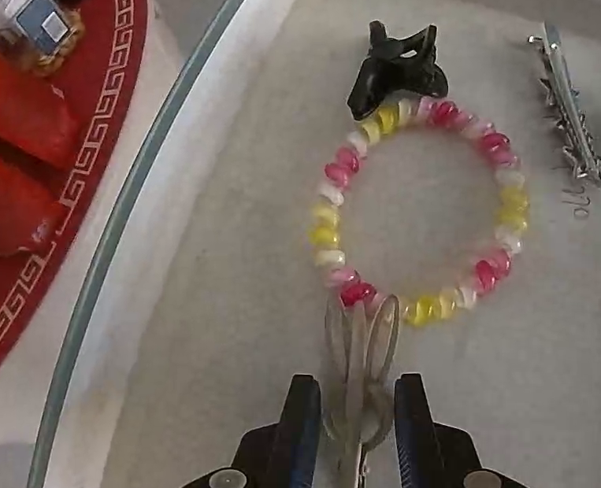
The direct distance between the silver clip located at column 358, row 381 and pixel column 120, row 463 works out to 81mm.
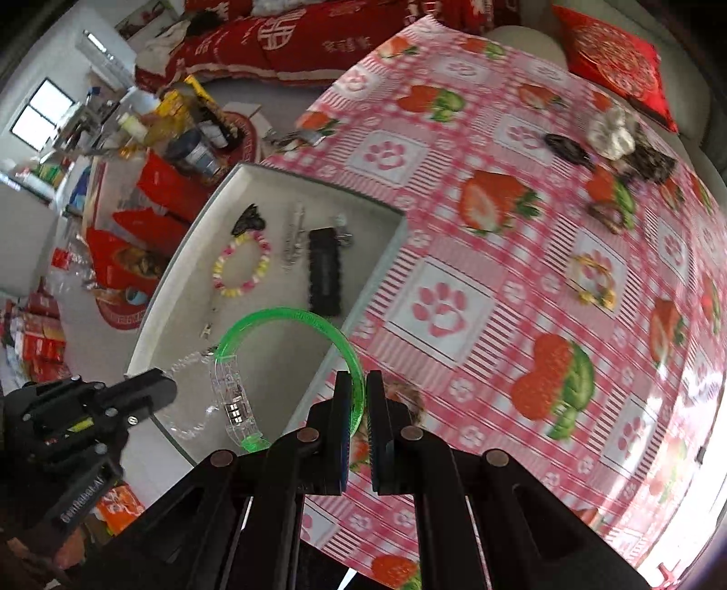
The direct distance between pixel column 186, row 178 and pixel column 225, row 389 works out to 599mm.
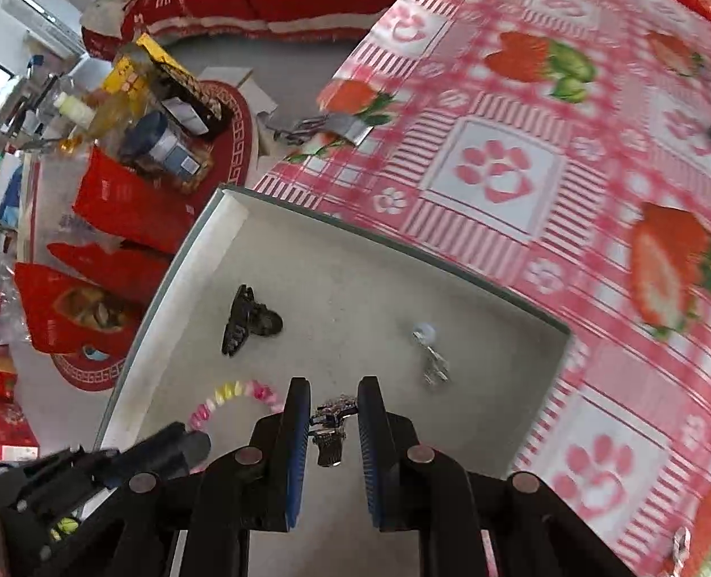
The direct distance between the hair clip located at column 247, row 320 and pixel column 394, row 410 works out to 94mm.
